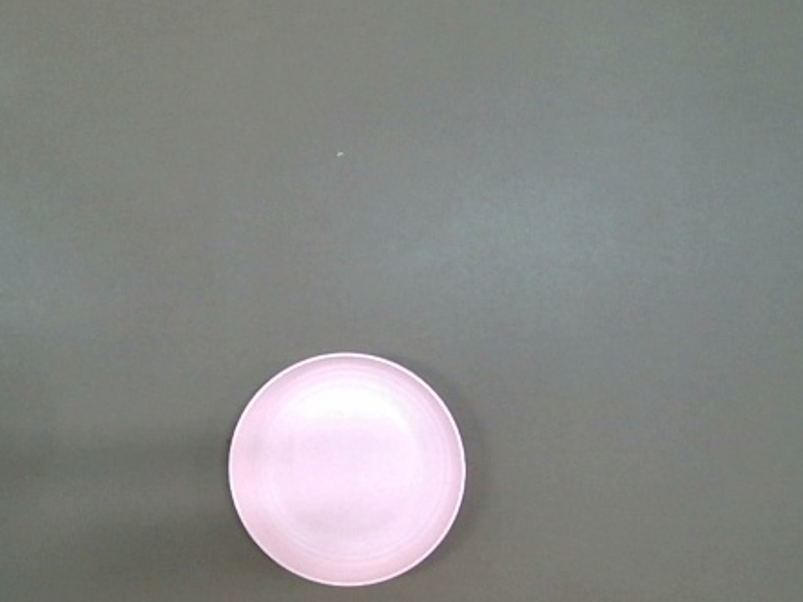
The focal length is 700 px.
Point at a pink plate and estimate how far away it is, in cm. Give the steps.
Pixel: (348, 470)
Opposite edges: (229, 469), (464, 469)
Apparent size = 464 - 229 = 235 px
Actual size ≈ 19.5 cm
Depth = focal length · actual size / apparent size = 700 · 19.5 / 235 = 58.1 cm
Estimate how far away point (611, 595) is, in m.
0.605
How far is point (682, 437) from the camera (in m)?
0.591
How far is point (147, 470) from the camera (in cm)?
60.8
